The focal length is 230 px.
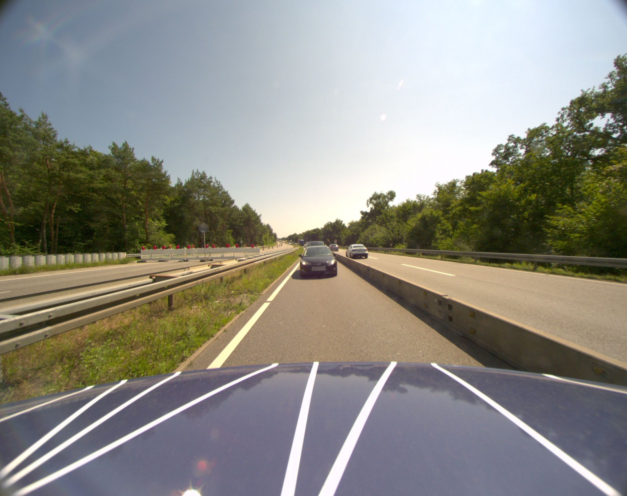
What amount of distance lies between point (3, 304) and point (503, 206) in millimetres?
26558

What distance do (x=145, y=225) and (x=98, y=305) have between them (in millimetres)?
40308

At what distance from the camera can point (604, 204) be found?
11196 mm

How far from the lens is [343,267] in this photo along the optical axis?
16019 millimetres

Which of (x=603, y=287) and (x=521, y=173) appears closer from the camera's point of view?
(x=603, y=287)

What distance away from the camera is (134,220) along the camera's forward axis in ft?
120

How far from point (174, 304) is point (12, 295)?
19.2ft

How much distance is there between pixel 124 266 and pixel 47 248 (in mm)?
17942

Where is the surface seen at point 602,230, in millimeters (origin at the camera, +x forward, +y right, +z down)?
(10631, 13636, -799)

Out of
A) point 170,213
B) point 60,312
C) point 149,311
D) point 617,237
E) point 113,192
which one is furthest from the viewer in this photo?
point 170,213

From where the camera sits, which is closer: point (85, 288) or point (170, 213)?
point (85, 288)

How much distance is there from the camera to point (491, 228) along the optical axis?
69.2 ft

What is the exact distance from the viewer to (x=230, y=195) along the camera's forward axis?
5612 cm

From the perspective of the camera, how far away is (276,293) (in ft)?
26.3

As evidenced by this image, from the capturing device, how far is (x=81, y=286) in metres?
8.24

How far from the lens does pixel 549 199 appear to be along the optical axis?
63.7 feet

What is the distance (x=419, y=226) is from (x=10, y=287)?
110ft

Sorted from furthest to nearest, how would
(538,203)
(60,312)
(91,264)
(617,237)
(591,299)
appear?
(538,203)
(91,264)
(617,237)
(591,299)
(60,312)

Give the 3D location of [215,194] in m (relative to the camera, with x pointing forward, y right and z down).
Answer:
(47.75, -20.25, -11.02)

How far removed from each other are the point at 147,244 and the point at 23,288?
29816 millimetres

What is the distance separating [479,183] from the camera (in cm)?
2177

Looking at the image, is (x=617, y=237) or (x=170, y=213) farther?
(x=170, y=213)

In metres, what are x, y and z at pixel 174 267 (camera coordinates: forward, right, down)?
(14.60, -8.76, 1.23)
